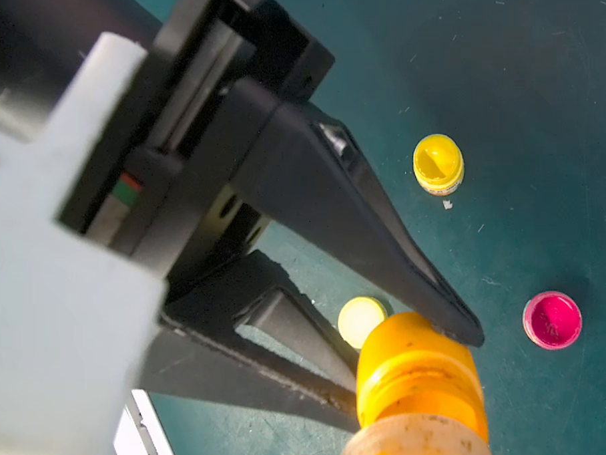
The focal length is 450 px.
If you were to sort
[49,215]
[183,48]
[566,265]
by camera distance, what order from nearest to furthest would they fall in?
[49,215]
[183,48]
[566,265]

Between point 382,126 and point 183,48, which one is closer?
point 183,48

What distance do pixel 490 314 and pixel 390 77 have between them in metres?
0.181

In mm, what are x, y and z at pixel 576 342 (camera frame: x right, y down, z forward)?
(177, 69, 258)

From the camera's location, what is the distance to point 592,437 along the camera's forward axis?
245 mm

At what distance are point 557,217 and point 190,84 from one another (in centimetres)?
25.7

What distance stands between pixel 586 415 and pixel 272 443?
0.712 ft

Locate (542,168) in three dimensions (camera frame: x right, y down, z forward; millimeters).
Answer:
(165, -39, 285)

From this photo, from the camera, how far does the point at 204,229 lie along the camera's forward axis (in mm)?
119

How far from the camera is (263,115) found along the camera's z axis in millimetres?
106

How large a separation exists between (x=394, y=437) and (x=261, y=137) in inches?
2.64

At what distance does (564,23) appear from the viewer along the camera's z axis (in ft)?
0.968

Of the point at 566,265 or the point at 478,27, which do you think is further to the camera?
the point at 478,27

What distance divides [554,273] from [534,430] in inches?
3.82

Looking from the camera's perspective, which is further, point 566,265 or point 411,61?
point 411,61

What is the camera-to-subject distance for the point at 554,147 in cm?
28.4

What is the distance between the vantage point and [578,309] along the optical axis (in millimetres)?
241

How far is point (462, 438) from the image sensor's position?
0.084m

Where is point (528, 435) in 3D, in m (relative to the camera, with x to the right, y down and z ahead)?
(0.146, 0.125, 0.261)

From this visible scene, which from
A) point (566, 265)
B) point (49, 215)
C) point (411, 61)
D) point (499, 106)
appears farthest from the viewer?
point (411, 61)

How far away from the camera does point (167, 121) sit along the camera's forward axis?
11.3 centimetres

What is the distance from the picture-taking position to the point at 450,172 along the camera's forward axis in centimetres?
28.3

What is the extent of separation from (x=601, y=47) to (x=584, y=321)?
7.06 inches
